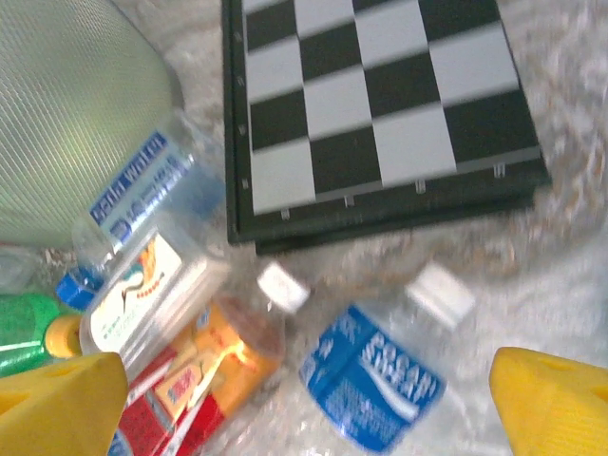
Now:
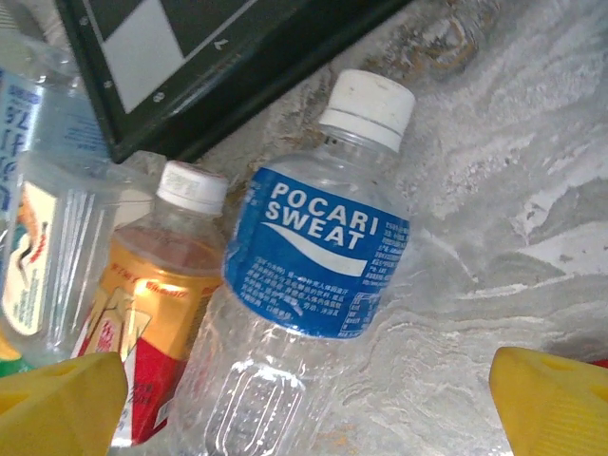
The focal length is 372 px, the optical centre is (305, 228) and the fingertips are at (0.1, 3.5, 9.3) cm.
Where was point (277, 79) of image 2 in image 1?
[370, 227]
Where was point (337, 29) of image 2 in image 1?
[427, 215]
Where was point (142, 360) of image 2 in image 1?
[203, 412]
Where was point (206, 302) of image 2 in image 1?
[265, 380]
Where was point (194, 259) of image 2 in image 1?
[265, 342]
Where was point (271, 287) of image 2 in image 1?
[351, 405]
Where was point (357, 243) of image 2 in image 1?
[418, 400]
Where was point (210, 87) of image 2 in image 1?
[329, 227]
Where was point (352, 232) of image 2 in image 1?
[418, 391]
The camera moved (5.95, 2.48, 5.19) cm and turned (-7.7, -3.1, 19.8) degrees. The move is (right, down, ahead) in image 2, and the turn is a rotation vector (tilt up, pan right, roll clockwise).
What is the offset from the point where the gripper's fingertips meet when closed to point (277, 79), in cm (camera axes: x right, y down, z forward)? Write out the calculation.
Same point in image 1: (370, 227)
Lens distortion: small
Without the rotation = (370, 227) rotated by (7.7, 3.1, -19.8) degrees = (379, 151)
Parallax in x = 379 - 277 = 102 px
Pixels from centre = 379 - 305 = 74 px
Depth = (focal length · move right - pixels from centre · move ahead) / parallax = (372 · 5.95 - 74 · 5.19) / 102 = (2213.4 - 384.06) / 102 = 1829.34 / 102 = 17.9 cm
Right of the camera = (x - centre x) · depth / focal length = (277 - 305) · 17.9 / 372 = -1.3 cm
Down from the camera = (y - centre y) · depth / focal length = (79 - 228) · 17.9 / 372 = -7.2 cm
Offset = (right, down, depth) - fingertips = (-1.3, -7.2, 17.9) - (0.1, 3.5, 9.3) = (-1.4, -10.7, 8.6) cm
If I closed now, would that point be between the fingertips? no
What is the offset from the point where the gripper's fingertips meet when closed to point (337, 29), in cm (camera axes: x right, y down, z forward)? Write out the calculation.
Same point in image 1: (427, 215)
Lens distortion: small
Without the rotation = (427, 215) rotated by (7.7, 3.1, -19.8) degrees = (431, 119)
Parallax in x = 431 - 337 = 94 px
Pixels from centre = 431 - 305 = 126 px
Depth = (focal length · move right - pixels from centre · move ahead) / parallax = (372 · 5.95 - 126 · 5.19) / 94 = (2213.4 - 653.94) / 94 = 1559.46 / 94 = 16.6 cm
Right of the camera = (x - centre x) · depth / focal length = (337 - 305) · 16.6 / 372 = 1.4 cm
Down from the camera = (y - centre y) · depth / focal length = (29 - 228) · 16.6 / 372 = -8.9 cm
Offset = (right, down, depth) - fingertips = (1.4, -8.9, 16.6) - (0.1, 3.5, 9.3) = (1.3, -12.4, 7.3) cm
If I closed now, would that point be between the fingertips? no
